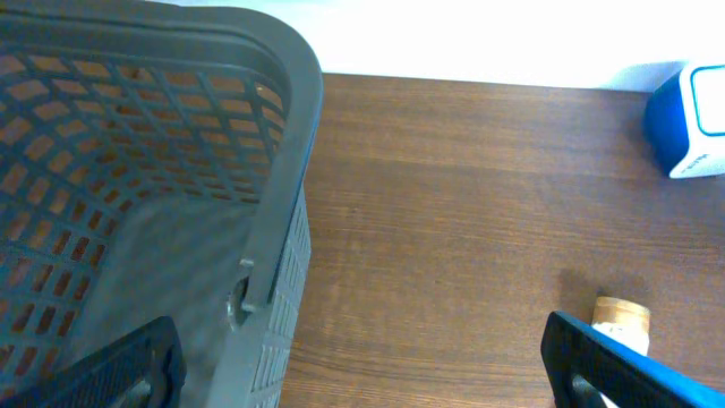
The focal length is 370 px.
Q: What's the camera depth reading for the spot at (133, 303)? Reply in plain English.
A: Measured from the camera, the spot at (133, 303) is 42.2 cm away.
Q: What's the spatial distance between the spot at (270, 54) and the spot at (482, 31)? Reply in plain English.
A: The distance of the spot at (270, 54) from the spot at (482, 31) is about 36.5 cm.
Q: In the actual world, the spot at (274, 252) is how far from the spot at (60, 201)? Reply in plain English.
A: The straight-line distance between the spot at (274, 252) and the spot at (60, 201) is 34.8 cm.
